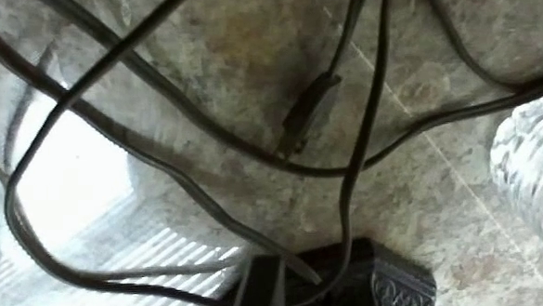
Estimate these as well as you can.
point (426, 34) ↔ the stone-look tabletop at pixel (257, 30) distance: 66 millimeters
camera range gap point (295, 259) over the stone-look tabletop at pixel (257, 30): 49 millimeters
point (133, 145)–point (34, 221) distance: 46 millimeters
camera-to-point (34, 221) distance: 256 millimeters
